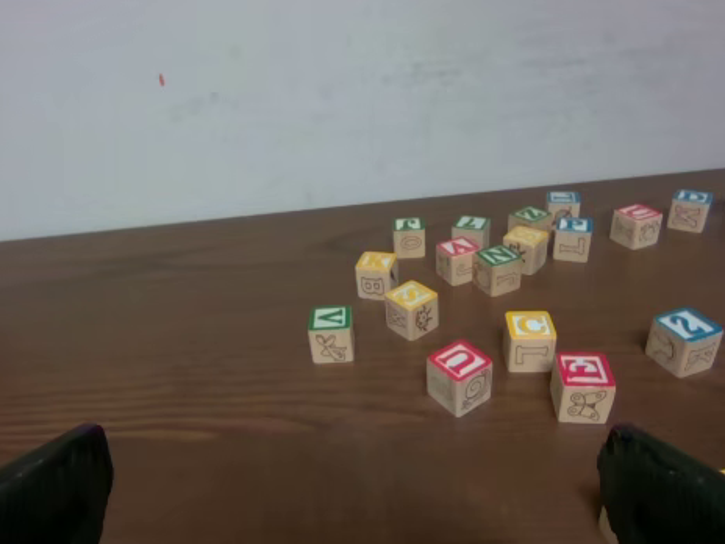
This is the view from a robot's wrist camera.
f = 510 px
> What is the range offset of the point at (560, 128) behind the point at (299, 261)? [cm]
7.9cm
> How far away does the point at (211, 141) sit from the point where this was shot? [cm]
57.8cm
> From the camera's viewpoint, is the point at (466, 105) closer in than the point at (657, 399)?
no
